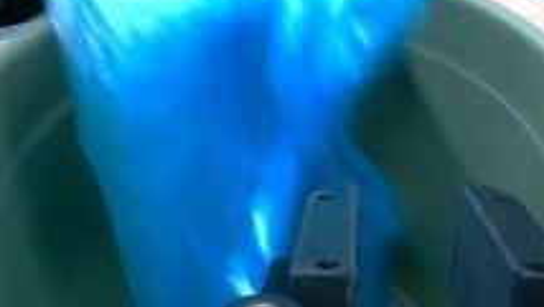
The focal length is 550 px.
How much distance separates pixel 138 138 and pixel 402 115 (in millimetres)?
139

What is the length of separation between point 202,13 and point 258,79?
2.3 centimetres

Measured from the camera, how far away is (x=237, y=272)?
141 millimetres

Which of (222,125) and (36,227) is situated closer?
(222,125)

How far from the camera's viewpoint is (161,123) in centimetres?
16.1

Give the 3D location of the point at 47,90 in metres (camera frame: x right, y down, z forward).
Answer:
(-0.083, -0.023, 0.225)

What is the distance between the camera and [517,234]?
7.9 cm

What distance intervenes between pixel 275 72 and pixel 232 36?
16 millimetres

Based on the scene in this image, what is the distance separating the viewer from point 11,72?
0.211m

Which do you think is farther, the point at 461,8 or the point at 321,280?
the point at 461,8

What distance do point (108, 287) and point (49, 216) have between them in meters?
0.047

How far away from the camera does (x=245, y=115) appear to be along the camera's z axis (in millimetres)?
165

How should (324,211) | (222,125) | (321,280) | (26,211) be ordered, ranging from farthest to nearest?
(26,211) → (222,125) → (324,211) → (321,280)

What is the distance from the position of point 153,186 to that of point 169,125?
18 millimetres

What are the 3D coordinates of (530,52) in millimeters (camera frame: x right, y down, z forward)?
(97, -39, 201)

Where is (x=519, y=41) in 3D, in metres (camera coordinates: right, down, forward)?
(0.095, -0.043, 0.204)

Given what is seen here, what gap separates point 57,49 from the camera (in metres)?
0.226

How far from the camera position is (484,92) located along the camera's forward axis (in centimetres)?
22.4

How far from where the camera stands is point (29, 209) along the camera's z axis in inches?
8.44

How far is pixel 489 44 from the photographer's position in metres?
0.217

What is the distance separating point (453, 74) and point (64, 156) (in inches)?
6.45

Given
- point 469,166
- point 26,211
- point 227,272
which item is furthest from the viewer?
point 469,166

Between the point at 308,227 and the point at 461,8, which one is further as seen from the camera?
the point at 461,8
